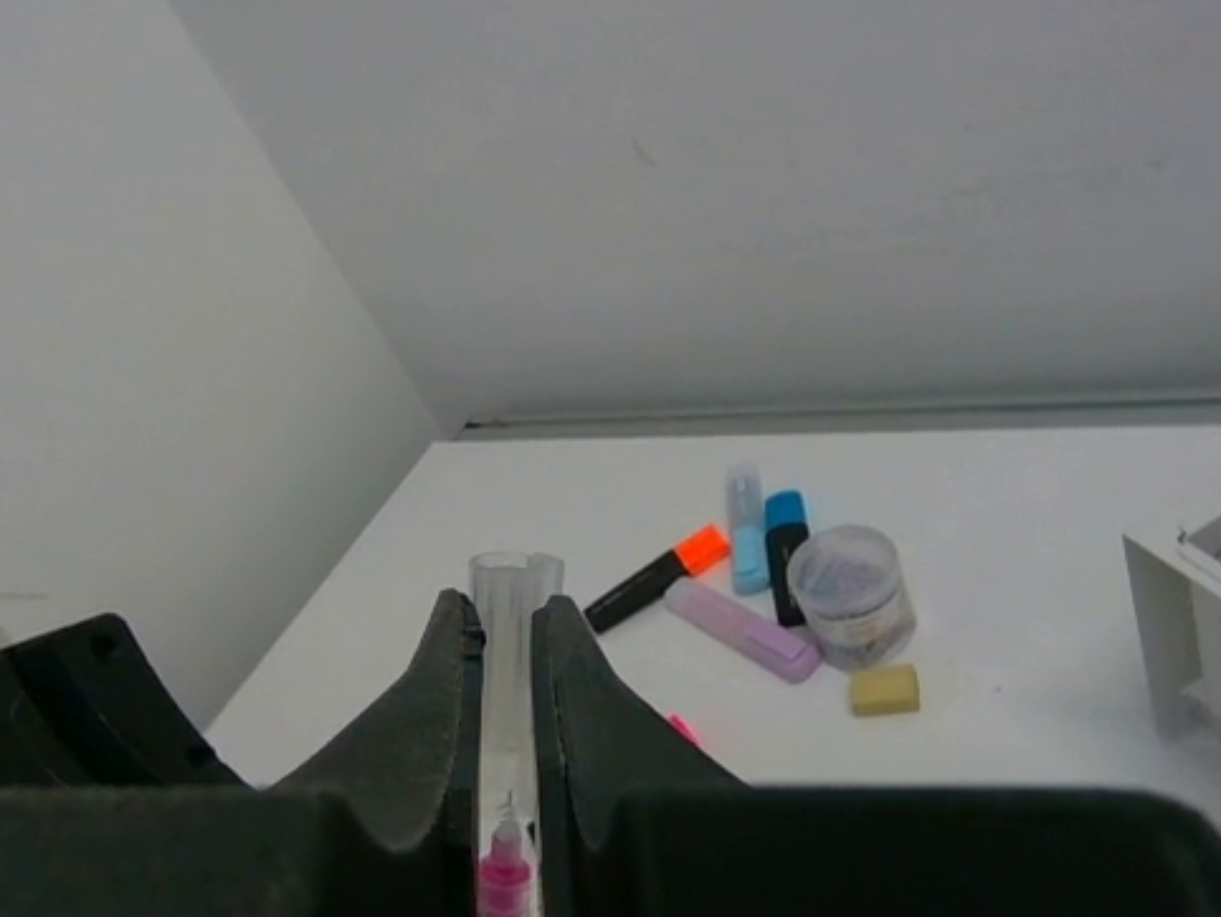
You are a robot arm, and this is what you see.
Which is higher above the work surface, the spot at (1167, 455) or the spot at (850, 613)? The spot at (850, 613).
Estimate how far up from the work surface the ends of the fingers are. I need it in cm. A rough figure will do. Approx. 35 centimeters.
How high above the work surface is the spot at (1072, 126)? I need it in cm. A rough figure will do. Approx. 16 centimeters.
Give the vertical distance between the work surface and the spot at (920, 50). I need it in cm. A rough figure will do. Approx. 22 centimeters.
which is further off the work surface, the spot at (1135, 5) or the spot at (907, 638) The spot at (1135, 5).
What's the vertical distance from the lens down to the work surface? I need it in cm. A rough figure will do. Approx. 44 centimeters.
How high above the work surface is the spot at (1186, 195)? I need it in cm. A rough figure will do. Approx. 10 centimeters.
